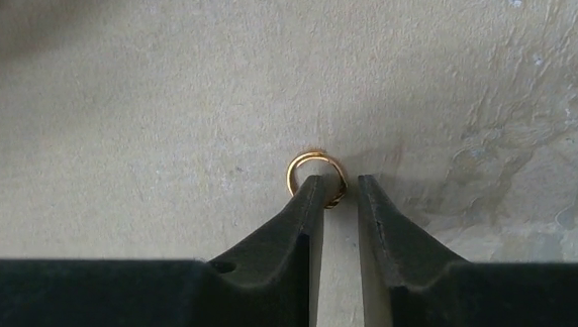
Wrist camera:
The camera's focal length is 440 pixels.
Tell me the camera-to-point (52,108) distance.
0.163 metres.

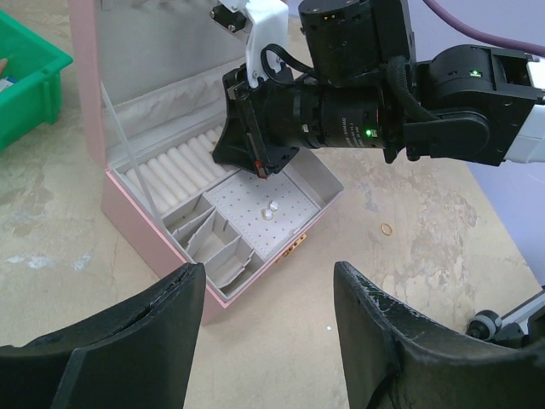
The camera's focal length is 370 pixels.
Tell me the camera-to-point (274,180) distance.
0.436 metres.

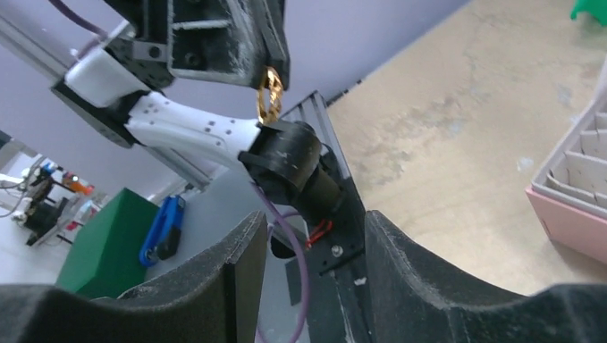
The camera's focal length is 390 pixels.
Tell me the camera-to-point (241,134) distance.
0.458 metres.

